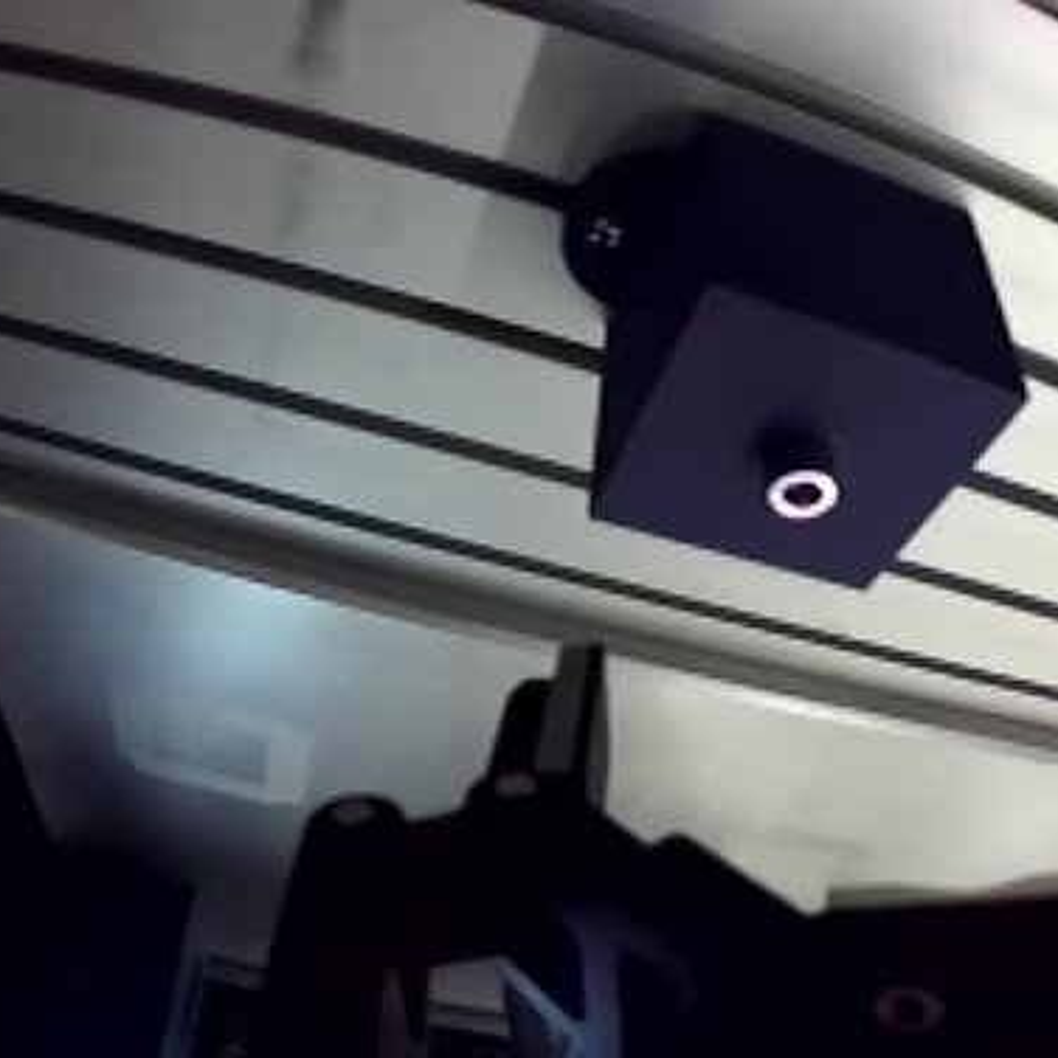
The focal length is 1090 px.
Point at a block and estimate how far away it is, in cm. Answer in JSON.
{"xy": [792, 350], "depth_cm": 21.3}
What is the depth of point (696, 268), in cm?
21.3
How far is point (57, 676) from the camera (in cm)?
43.5
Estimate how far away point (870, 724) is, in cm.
44.4
